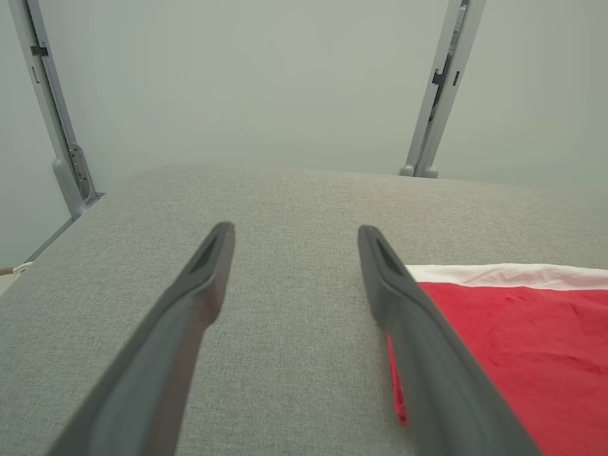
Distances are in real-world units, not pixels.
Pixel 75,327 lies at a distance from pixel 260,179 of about 309 mm.
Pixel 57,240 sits 356 mm from the camera.
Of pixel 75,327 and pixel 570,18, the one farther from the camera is pixel 570,18.
